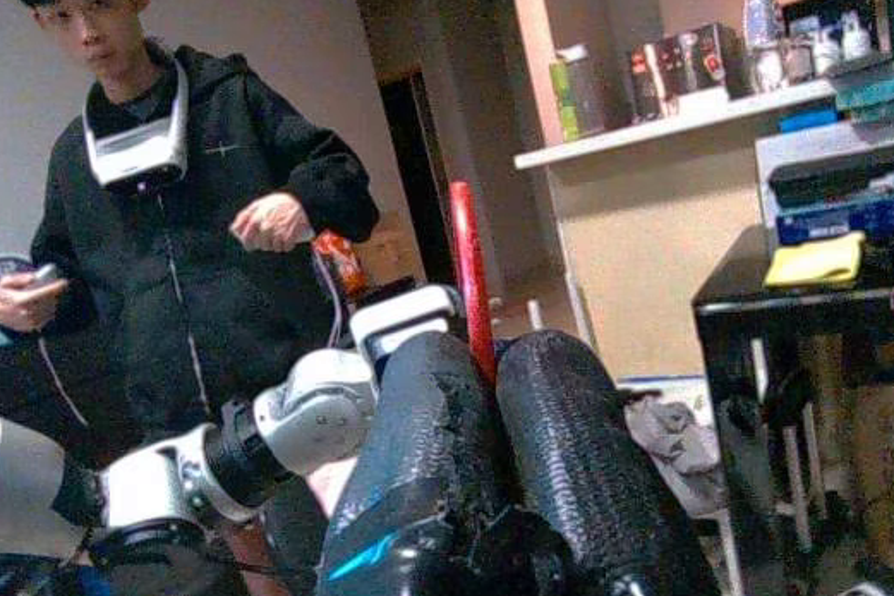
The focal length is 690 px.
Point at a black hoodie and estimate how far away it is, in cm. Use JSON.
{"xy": [158, 268], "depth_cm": 111.6}
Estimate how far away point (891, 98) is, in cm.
133.1
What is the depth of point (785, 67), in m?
1.543
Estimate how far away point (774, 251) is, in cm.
134.2
